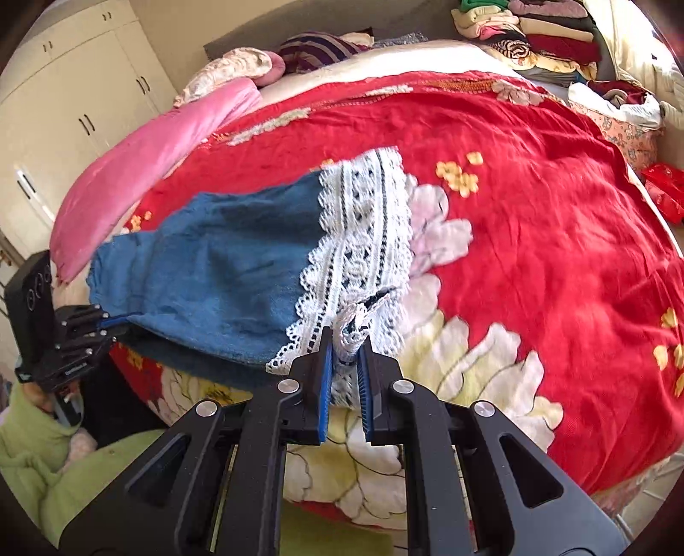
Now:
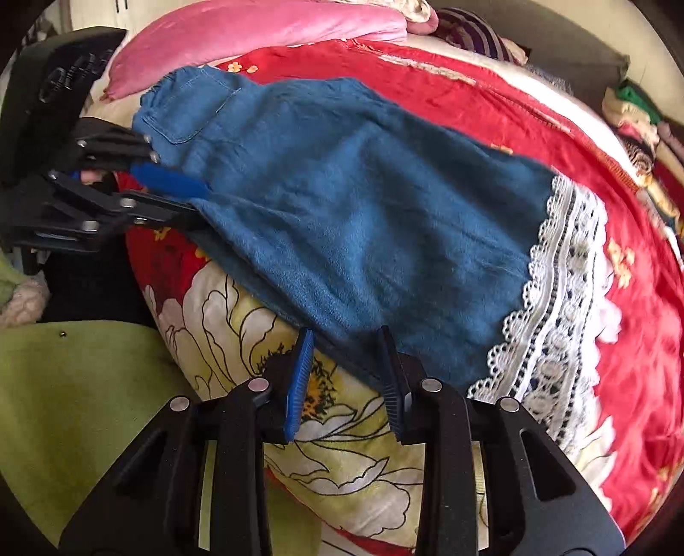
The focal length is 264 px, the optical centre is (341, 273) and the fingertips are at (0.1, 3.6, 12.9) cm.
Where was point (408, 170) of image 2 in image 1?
[231, 249]
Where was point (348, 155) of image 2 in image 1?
[201, 260]
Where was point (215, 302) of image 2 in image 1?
[174, 387]
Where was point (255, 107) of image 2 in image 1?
[150, 254]
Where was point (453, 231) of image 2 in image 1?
[258, 271]
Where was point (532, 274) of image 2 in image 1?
[311, 261]
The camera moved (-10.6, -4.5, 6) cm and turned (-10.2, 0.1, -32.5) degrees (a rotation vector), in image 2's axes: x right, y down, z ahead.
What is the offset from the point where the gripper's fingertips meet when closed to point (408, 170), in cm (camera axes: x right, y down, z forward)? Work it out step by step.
Same point in image 1: (231, 249)
Lens distortion: too large to triangulate
Depth ≈ 15.9 cm
Right of the camera ≈ 4.3 cm
Down from the camera ≈ -6.7 cm
Offset = (right, down, depth) - fingertips = (4.3, -6.7, 15.9) - (0.1, 3.6, 12.9) = (4.2, -10.3, 3.0) cm
Is that point where the fingertips would close? no
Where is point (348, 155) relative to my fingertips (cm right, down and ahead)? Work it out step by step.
Same point in image 1: (201, 260)
Lens distortion: too large to triangulate
Depth ≈ 16.9 cm
Right of the camera ≈ 0.5 cm
Down from the camera ≈ -8.1 cm
Offset = (right, down, depth) - fingertips = (0.5, -8.1, 16.9) - (0.1, 3.6, 12.9) = (0.4, -11.7, 4.0) cm
Is that point where the fingertips would close? no
